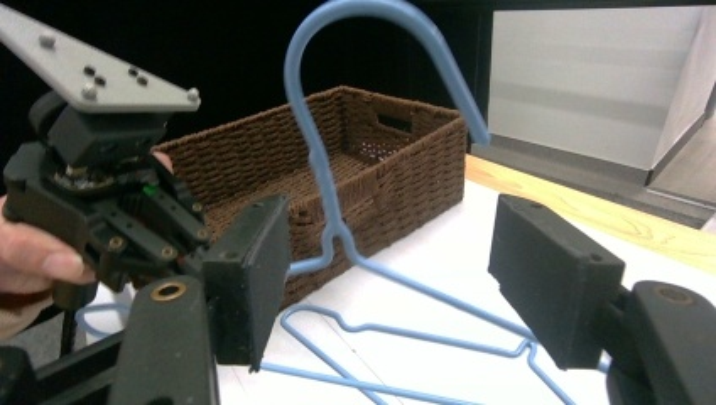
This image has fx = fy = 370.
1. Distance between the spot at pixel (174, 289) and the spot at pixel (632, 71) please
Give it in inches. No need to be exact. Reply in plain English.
The segment joining the spot at pixel (174, 289) and the spot at pixel (632, 71) has a length of 72 in.
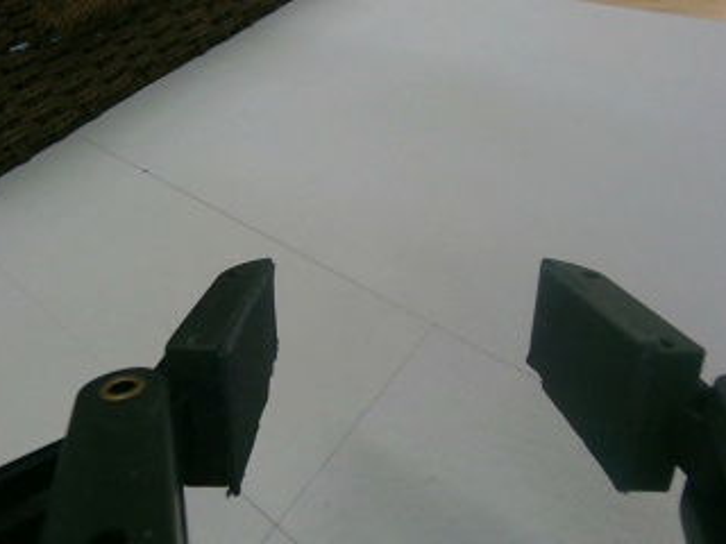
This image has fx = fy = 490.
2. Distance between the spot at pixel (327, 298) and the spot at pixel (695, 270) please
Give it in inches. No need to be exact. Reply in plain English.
The segment joining the spot at pixel (327, 298) and the spot at pixel (695, 270) has a length of 6 in.
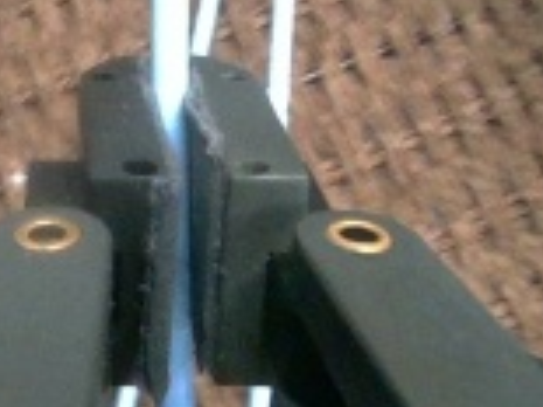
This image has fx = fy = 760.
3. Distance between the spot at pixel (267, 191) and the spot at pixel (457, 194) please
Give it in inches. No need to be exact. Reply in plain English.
The segment joining the spot at pixel (267, 191) and the spot at pixel (457, 194) has a length of 6 in.
